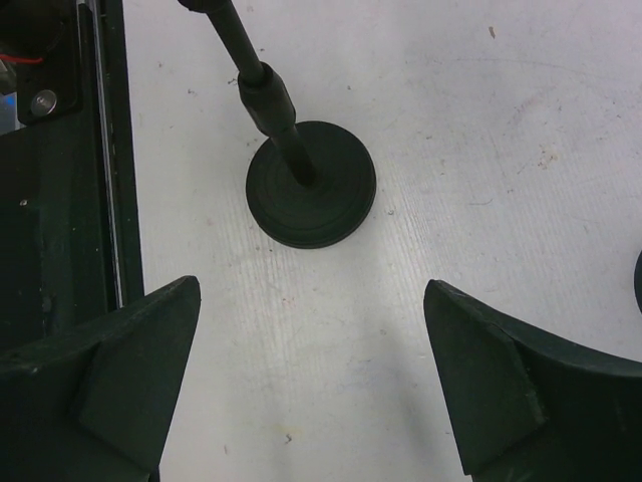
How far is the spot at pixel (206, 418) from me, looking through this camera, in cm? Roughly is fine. It's about 31cm away.
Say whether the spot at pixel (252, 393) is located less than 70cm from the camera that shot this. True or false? True
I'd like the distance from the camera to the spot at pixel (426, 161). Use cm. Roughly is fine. Roughly 32cm.
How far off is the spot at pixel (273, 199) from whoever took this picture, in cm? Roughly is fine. Depth: 33cm.
